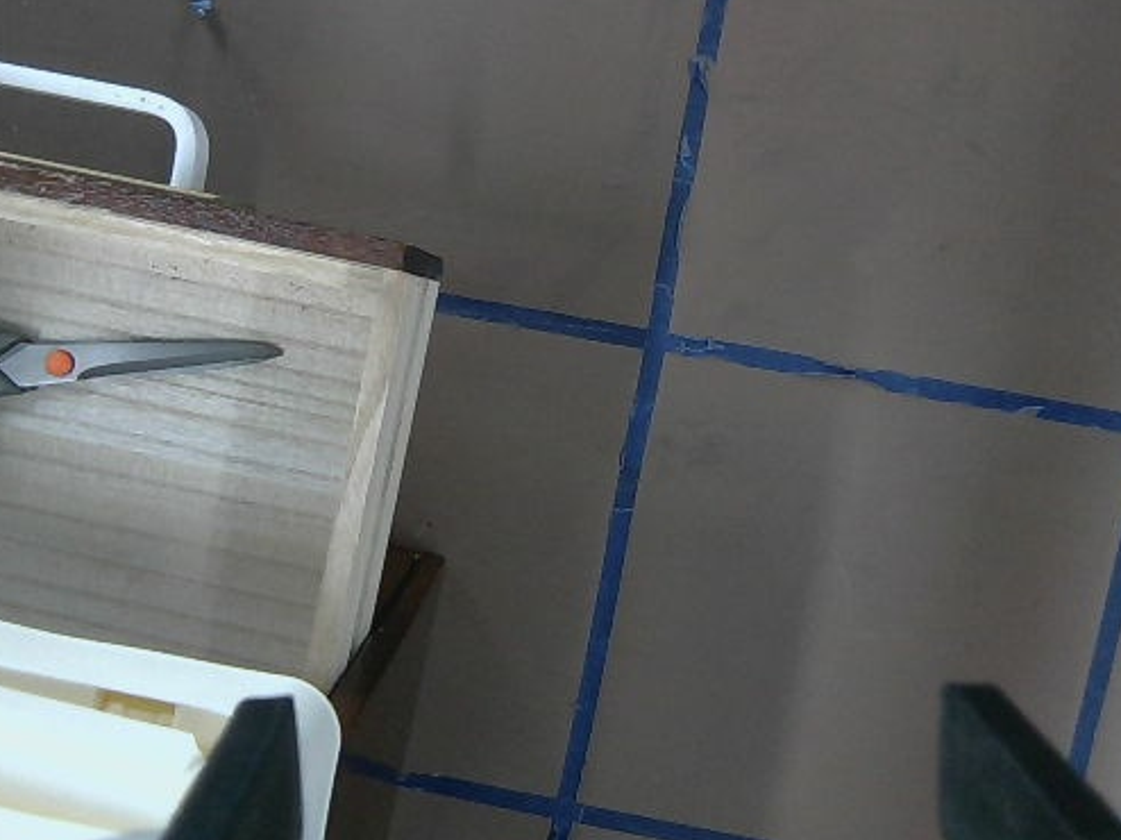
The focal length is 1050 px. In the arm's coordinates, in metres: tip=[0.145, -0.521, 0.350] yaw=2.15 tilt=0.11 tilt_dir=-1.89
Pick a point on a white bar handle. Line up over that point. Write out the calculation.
White bar handle: pixel (194, 146)
Where the gripper would land: (611, 447)
Error right in the picture ≈ -0.141 m
Error up in the picture ≈ 0.123 m
Picture right, in the arm's axes = (cos(yaw), sin(yaw)) = (cos(2.15), sin(2.15)) = (-0.547, 0.837)
Picture up, in the arm's axes = (-sin(yaw), cos(yaw)) = (-0.837, -0.547)
Move = error right × picture right + error up × picture up = -0.141 × (-0.547, 0.837) + 0.123 × (-0.837, -0.547) = (-0.026, -0.185) m
Target = tip + move = (0.145, -0.521) + (-0.026, -0.185) = (0.119, -0.706) m
Length of the move = √((-0.026)² + (-0.185)²) = 0.187 m
Lined up to begin with (within 0.02 m)? 0.187 ≥ 0.02, so no
